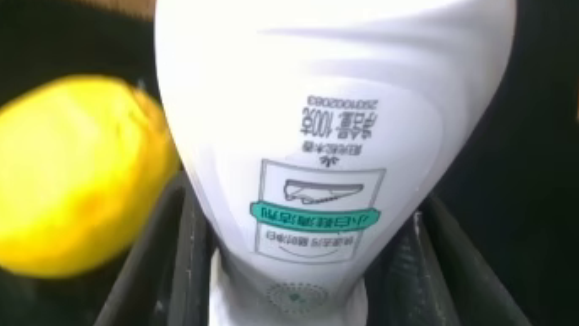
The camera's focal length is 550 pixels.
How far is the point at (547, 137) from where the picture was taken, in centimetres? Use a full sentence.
Seen from the camera, the point at (547, 137) lies at a depth of 21.4 cm.

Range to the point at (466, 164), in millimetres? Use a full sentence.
In this image, the depth of the point at (466, 164) is roughly 215 mm.

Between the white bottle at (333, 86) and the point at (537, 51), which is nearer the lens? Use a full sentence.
Comparing the point at (537, 51) with the white bottle at (333, 86), the nearer to the camera is the white bottle at (333, 86).

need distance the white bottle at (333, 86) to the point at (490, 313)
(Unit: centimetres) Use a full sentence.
A string stretched from the white bottle at (333, 86) to the point at (490, 313) would measure 5.0 cm.

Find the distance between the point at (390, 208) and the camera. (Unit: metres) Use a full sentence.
The distance between the lens and the point at (390, 208) is 0.100 m.

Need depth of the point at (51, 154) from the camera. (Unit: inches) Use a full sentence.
The z-distance from the camera to the point at (51, 154) is 6.7 in.

